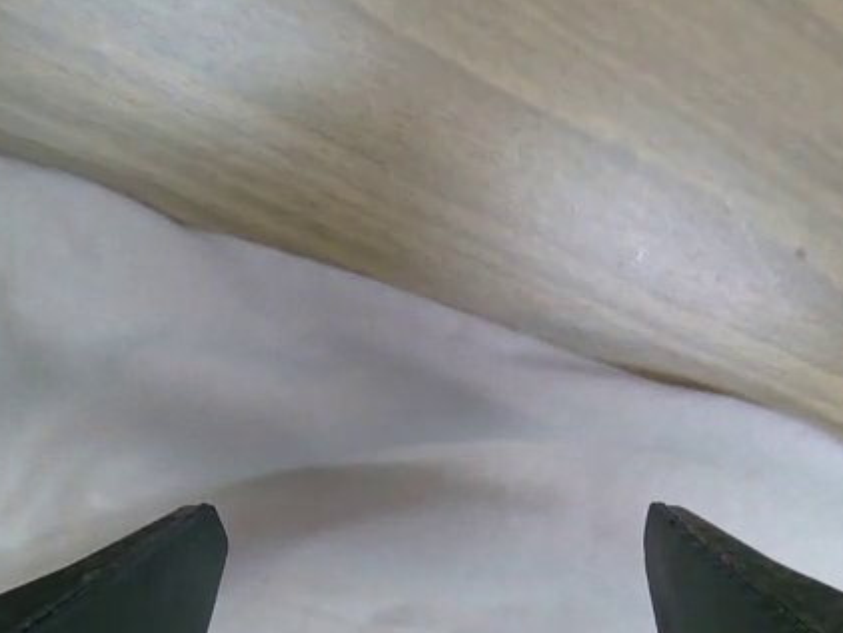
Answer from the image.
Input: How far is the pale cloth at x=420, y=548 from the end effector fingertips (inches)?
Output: The pale cloth at x=420, y=548 is 2.4 inches away.
